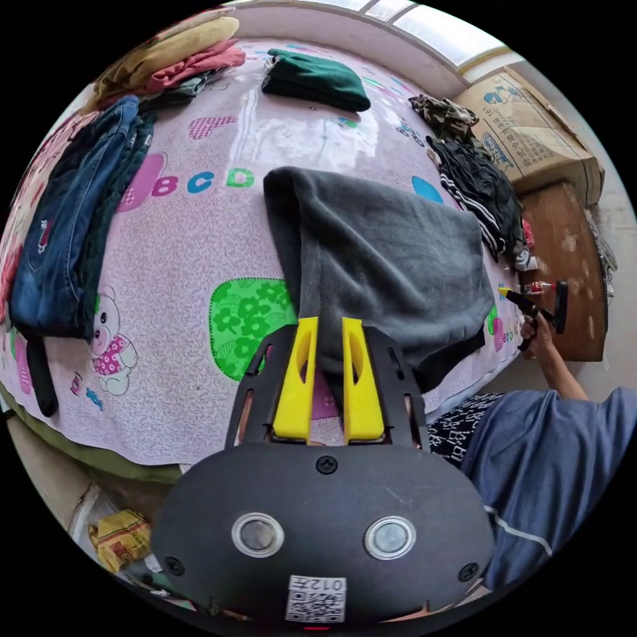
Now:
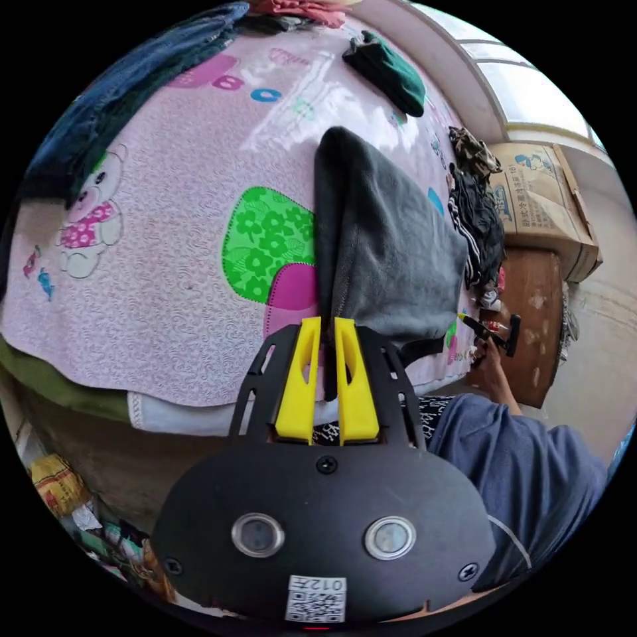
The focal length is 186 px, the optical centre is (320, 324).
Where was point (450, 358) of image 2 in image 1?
[499, 343]
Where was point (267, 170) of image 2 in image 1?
[224, 263]
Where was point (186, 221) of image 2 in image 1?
[178, 337]
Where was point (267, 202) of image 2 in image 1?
[236, 292]
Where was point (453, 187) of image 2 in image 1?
[439, 161]
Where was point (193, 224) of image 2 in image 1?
[183, 339]
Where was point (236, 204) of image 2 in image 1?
[209, 309]
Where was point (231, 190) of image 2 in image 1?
[200, 299]
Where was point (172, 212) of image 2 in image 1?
[166, 331]
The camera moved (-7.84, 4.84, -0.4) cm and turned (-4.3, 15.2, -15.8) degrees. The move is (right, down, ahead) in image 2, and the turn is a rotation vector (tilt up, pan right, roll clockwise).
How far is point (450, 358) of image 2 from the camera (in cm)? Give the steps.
In image 1: (499, 343)
Lens distortion: too large to triangulate
Depth by eye ≈ 68.4 cm
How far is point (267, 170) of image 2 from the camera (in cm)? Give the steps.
In image 1: (224, 263)
Lens distortion: too large to triangulate
Depth by eye ≈ 16.2 cm
